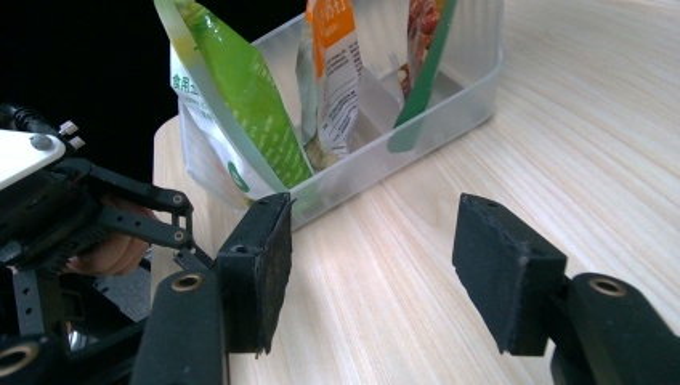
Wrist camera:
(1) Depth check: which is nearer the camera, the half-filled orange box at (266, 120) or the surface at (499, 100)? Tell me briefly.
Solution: I can't spot any half-filled orange box.
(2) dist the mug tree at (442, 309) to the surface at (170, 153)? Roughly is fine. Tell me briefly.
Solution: I can't tell, because I don't see any mug tree.
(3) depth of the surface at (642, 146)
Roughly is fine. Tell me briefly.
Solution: The depth of the surface at (642, 146) is 22 centimeters.
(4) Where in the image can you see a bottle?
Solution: I don't see the bottle anywhere in the frame.
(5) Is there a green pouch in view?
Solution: yep
